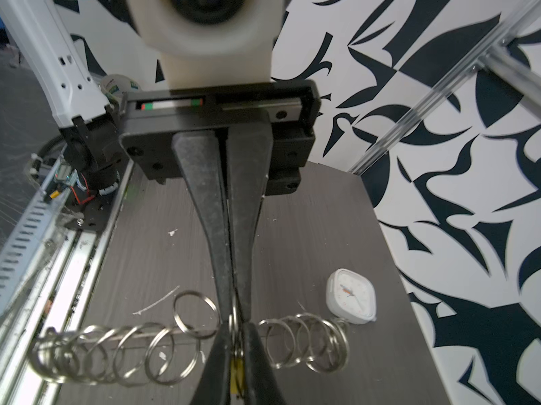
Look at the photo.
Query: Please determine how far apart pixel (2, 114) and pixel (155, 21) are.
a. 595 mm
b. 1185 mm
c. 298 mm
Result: a
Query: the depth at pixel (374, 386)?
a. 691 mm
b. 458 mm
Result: b
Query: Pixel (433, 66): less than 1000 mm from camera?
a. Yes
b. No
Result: a
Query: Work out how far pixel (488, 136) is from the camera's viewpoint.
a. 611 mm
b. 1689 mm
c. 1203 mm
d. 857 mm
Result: a
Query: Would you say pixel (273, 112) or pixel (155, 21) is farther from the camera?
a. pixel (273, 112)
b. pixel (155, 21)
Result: a
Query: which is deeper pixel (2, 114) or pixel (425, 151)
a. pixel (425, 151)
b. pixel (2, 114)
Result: a
